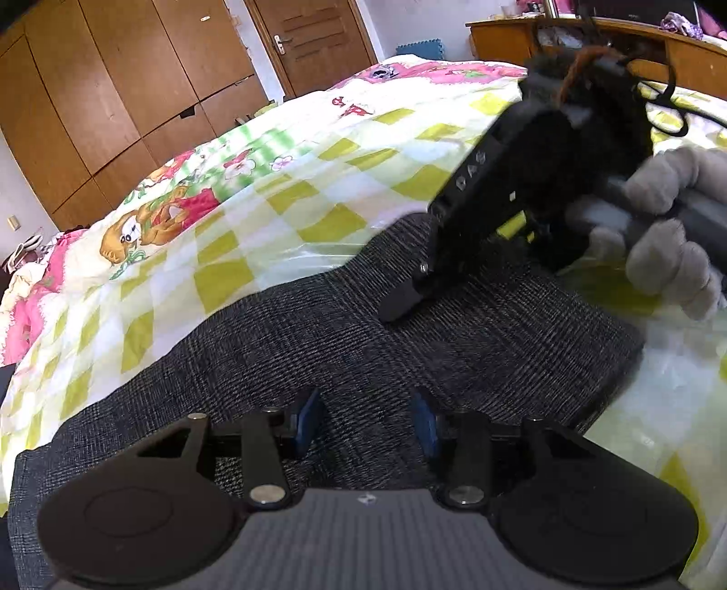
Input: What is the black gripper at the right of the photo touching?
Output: Dark folded fabric
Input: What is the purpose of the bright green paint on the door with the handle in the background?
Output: The door with the handle is brown rather than bright green.
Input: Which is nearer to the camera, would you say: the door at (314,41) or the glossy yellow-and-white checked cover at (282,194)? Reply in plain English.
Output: Measured from the camera, the closer of the door at (314,41) and the glossy yellow-and-white checked cover at (282,194) is the glossy yellow-and-white checked cover.
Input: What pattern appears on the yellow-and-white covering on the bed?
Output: The covering has a checked pattern.
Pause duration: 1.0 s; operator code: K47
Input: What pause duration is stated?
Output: The stated pause duration is 1.0 s.
